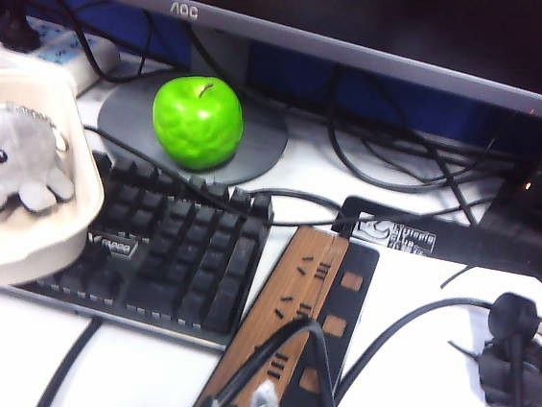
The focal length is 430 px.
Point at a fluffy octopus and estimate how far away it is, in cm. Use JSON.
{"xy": [12, 157], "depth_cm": 28.7}
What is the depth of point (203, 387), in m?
0.258
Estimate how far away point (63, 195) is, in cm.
31.7
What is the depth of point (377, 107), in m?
0.546
